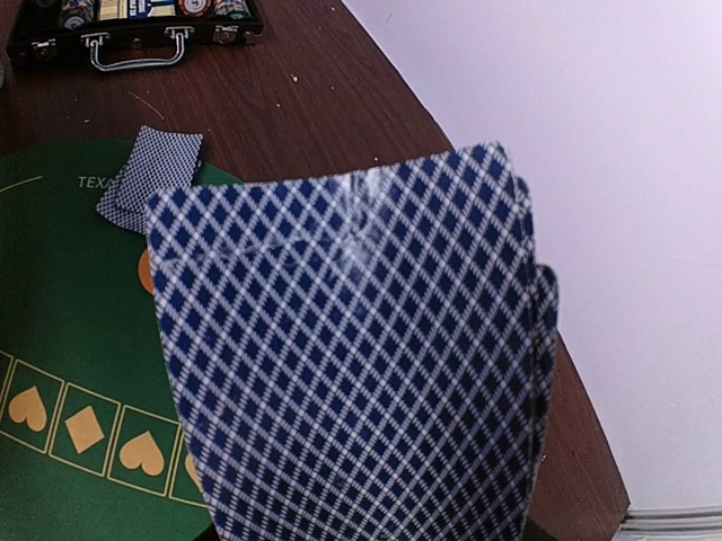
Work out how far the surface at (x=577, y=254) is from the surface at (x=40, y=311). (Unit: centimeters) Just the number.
53.2
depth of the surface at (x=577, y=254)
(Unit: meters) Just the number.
0.412
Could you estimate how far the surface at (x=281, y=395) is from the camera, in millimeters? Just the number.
55
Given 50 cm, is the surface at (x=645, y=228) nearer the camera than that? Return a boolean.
true
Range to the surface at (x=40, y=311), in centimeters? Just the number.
20.6
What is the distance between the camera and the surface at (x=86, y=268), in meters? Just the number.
0.234
